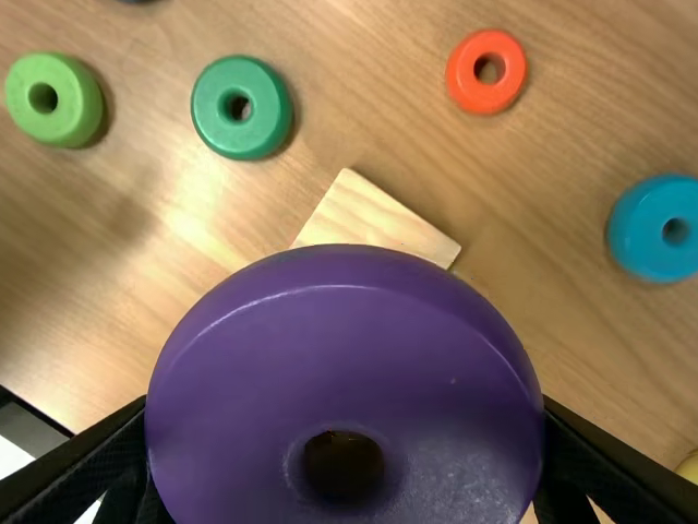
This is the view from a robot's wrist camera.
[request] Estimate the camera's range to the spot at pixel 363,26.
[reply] In this image, the depth of the spot at pixel 363,26 is roughly 243 millimetres.
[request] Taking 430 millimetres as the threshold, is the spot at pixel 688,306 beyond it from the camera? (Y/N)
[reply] N
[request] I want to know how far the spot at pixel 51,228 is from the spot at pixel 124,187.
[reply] The distance of the spot at pixel 51,228 from the spot at pixel 124,187 is about 60 millimetres.
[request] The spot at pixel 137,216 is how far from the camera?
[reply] The z-distance from the camera to the spot at pixel 137,216 is 273 millimetres.
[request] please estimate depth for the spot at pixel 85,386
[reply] From the viewpoint of this photo, the spot at pixel 85,386 is 299 millimetres away.
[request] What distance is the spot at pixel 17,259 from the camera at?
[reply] Measured from the camera, the spot at pixel 17,259 is 282 millimetres away.
